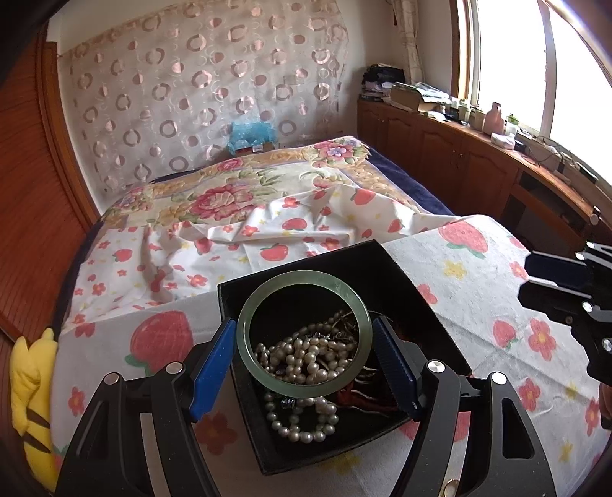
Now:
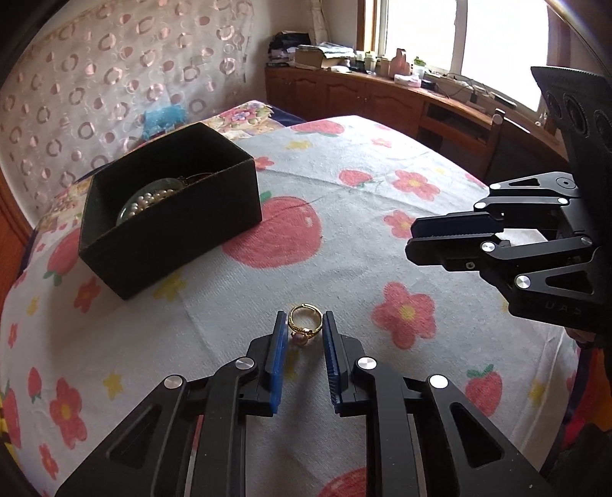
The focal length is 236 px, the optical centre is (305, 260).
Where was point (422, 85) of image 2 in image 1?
[515, 147]
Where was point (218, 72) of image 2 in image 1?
[311, 95]
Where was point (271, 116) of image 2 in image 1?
[368, 158]
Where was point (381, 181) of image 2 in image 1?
[521, 337]
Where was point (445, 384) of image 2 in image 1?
on the gripper
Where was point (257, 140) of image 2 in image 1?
[411, 249]
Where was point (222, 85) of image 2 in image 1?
[314, 110]
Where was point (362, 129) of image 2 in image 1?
[501, 245]
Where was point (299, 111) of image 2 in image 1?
[389, 151]
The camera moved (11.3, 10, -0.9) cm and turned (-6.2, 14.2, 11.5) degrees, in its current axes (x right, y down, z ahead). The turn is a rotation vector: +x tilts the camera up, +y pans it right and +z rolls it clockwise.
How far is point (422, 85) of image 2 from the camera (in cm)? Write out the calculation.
Same point in image 1: (515, 147)
Lens distortion: too large to triangulate
Depth ≈ 100.9 cm
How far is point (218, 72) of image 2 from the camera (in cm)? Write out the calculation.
Same point in image 1: (311, 95)
Lens distortion: too large to triangulate
Depth ≈ 137.2 cm
